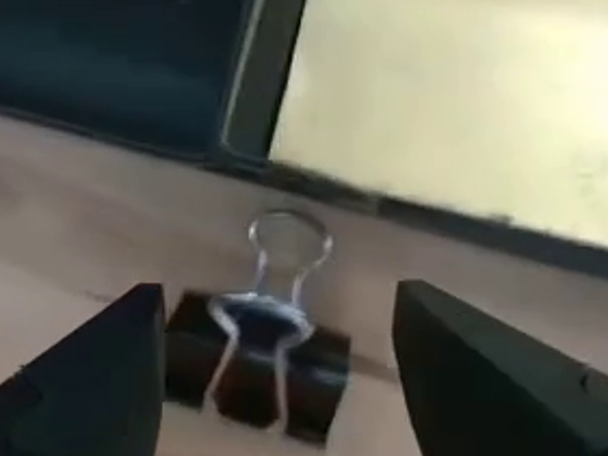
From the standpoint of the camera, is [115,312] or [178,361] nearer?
[115,312]

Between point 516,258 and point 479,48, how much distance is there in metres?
0.039

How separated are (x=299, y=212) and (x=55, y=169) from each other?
0.050 m

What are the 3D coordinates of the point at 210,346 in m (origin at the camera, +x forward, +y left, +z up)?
(0.132, 0.018, -0.022)

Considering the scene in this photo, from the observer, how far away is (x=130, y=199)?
0.451 feet

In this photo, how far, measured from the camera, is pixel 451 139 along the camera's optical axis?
13.1 centimetres

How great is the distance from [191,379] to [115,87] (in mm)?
59

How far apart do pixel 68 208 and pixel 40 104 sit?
0.022 metres

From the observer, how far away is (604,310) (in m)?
0.134

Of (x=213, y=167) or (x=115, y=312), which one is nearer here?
(x=115, y=312)

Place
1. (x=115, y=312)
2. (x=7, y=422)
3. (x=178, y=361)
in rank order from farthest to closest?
(x=178, y=361)
(x=115, y=312)
(x=7, y=422)

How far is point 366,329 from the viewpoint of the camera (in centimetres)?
13.6

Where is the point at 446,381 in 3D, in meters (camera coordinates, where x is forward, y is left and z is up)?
(0.090, -0.017, -0.019)

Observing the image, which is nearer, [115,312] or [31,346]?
[115,312]

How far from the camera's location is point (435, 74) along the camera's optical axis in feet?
0.429

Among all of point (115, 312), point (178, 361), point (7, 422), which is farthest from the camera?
point (178, 361)

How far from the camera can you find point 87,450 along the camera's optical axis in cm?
6.4

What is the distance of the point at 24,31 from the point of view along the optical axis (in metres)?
0.137

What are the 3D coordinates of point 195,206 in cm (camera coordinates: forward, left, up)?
(13.7, 2.1, 0.4)

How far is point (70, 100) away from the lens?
137mm

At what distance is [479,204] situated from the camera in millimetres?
131

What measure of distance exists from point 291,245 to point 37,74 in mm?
62
